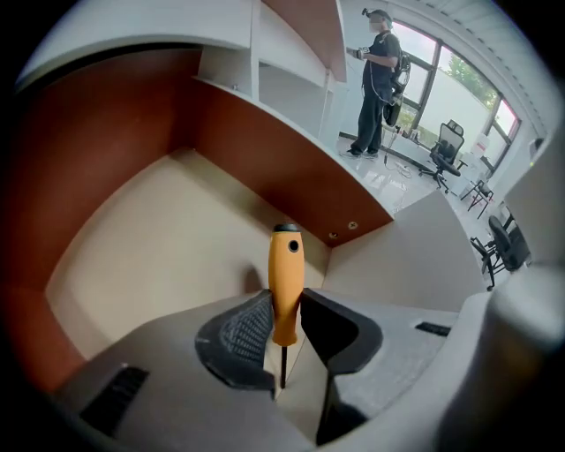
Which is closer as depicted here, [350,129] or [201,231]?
[201,231]

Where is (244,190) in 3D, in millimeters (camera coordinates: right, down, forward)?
(-53, -47, 175)

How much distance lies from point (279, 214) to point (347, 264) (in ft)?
0.368

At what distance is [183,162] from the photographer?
0.149 m

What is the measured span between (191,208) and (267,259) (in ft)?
0.347

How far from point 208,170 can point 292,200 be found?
0.122 m

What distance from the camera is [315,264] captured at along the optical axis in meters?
0.180

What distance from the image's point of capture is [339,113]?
3.350 ft

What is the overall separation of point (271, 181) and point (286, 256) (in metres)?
0.096

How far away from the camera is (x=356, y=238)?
16.5cm

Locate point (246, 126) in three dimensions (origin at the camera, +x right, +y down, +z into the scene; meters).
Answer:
(-0.037, -0.100, 0.116)

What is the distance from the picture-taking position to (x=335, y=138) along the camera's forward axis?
1230 mm

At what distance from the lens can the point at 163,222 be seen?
11.5 centimetres

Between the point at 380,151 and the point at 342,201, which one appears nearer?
the point at 342,201

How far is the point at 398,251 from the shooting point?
10.1cm

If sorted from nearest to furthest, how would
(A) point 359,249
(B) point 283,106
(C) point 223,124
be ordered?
(C) point 223,124 < (A) point 359,249 < (B) point 283,106

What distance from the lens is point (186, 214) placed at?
13.0 cm

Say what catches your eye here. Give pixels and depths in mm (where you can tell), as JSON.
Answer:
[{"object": "screwdriver", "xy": [285, 277], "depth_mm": 101}, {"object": "open drawer", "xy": [140, 256]}]
